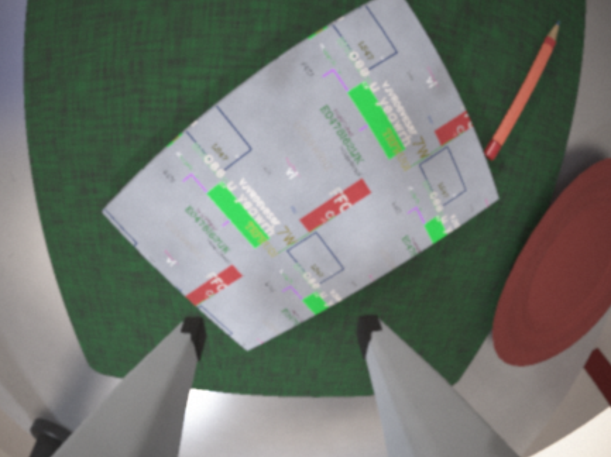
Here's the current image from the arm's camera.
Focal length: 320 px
<question>Would you say the pencil at column 522, row 95 sits under 0.08 meters away from the camera?</question>
<answer>No.</answer>
<question>Would you say the plate at column 572, row 264 sits under 0.09 meters away from the camera?</question>
<answer>No.</answer>
<question>Would you say the book at column 311, row 177 sits under 0.1 meters away from the camera?</question>
<answer>No.</answer>
